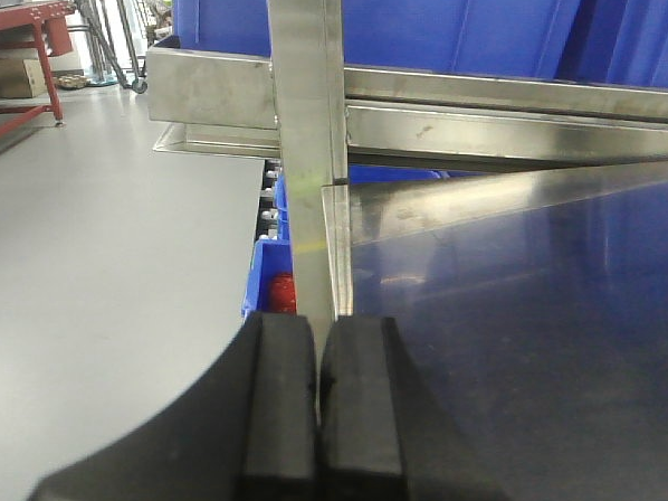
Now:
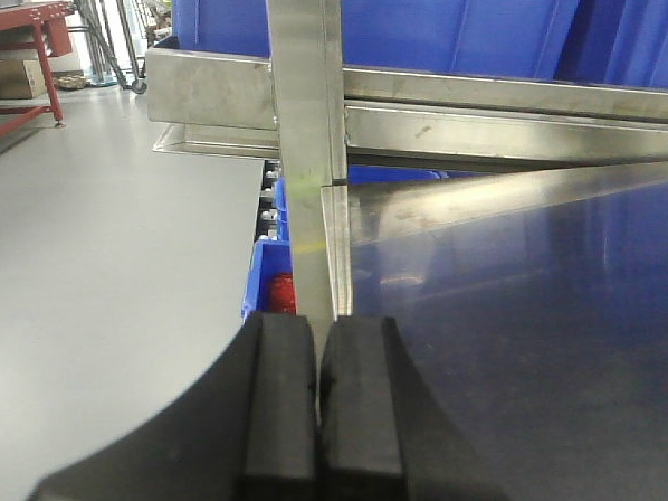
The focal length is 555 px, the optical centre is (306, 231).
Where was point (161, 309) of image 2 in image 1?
[161, 308]
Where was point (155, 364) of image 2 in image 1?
[155, 363]
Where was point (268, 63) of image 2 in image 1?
[269, 62]
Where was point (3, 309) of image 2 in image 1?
[3, 308]
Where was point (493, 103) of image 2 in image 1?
[494, 103]
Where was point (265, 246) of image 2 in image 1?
[265, 246]
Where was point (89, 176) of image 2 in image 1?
[90, 175]
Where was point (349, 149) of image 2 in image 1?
[349, 148]
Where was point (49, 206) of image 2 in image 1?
[49, 205]
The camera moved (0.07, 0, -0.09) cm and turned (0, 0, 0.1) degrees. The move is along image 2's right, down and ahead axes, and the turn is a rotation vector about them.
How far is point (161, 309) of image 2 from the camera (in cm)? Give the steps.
Match in image 1: (161, 308)
Lens distortion: small
Without the rotation = (161, 308) rotated by (0, 0, -0.1) degrees = (161, 308)
Shift in y = 308 - 309 = -1 px, too small to triangulate
Depth by eye ≈ 156.2 cm
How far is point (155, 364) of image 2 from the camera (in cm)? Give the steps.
Match in image 1: (155, 363)
Lens distortion: small
Without the rotation = (155, 363) rotated by (0, 0, -0.1) degrees = (155, 363)
Shift in y = 363 - 364 = -1 px, too small to triangulate
Depth by eye ≈ 136.0 cm
